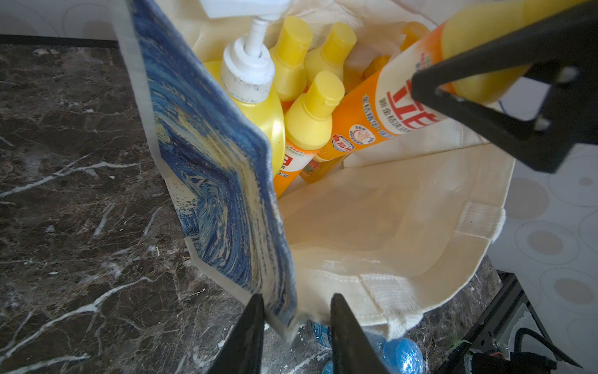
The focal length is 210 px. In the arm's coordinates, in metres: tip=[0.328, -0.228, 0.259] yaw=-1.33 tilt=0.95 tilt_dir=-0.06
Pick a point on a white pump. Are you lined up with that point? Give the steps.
White pump: at (248, 65)
Going straight down, the gripper lands at: (296, 305)
Gap right in the image ≈ -0.035 m
Gap up in the image ≈ 0.123 m
Image right, in the arm's axes = (cos(yaw), sin(yaw)) = (cos(-1.33), sin(-1.33)) = (0.238, -0.971)
Image up, in the arm's axes = (-sin(yaw), cos(yaw)) = (0.971, 0.238)
Move = gap right · image right + gap up · image up = -0.035 · (0.238, -0.971) + 0.123 · (0.971, 0.238) = (0.111, 0.063) m
New position = tip + move = (0.328, -0.228) + (0.111, 0.063) = (0.439, -0.165) m
Distance to move = √(0.111² + 0.063²) = 0.128 m
Lined up (within 0.02 m)? 0.128 ≥ 0.02, so no
